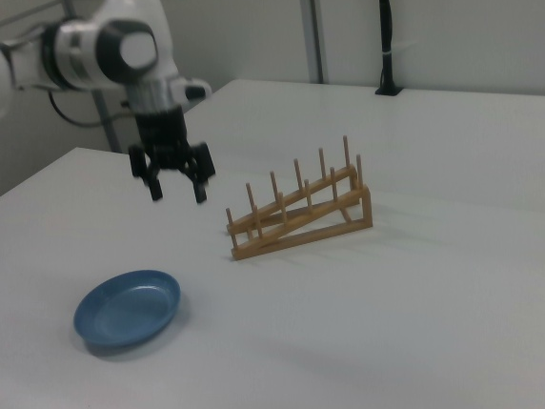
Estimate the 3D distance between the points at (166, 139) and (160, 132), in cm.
1.4
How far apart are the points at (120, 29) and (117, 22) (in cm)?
1.3
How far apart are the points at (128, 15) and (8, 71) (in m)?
0.233
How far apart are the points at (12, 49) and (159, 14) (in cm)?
20.9
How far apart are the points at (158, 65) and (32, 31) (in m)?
0.174
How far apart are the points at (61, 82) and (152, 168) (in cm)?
20.5
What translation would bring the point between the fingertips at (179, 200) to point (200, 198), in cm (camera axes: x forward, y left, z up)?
-3.0, -4.2, 0.3
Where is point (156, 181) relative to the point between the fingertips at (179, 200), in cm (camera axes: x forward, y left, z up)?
0.9, 4.2, 3.3
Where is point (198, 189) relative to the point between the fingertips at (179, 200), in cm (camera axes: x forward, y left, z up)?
-3.8, -4.0, 1.8
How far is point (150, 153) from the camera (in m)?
0.961
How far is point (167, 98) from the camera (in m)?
0.888
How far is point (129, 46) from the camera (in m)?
0.784
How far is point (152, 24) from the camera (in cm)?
84.5
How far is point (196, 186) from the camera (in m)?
0.953
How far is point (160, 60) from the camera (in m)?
0.869
